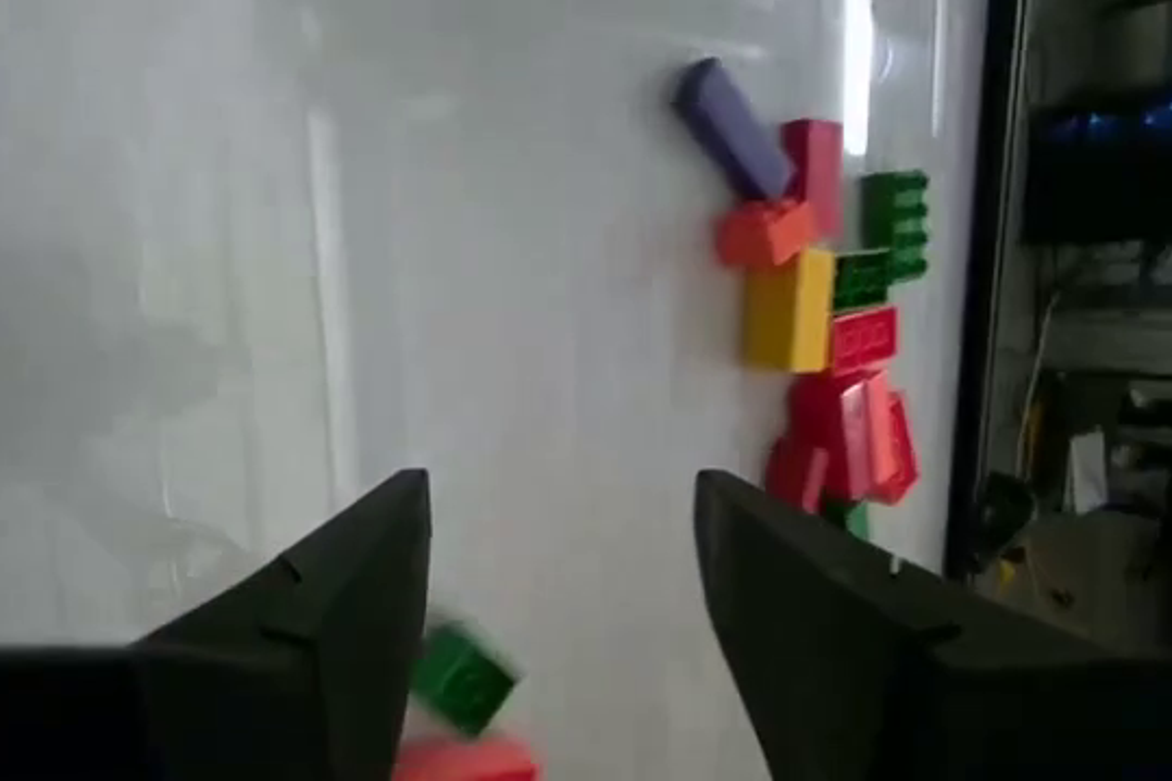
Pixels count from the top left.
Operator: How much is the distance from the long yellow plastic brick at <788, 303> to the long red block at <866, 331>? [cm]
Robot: 7.8 centimeters.
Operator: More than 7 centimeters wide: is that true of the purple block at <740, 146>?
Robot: Nope.
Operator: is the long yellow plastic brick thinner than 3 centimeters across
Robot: Nope.
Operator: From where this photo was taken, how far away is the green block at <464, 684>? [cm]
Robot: 26.5 centimeters.
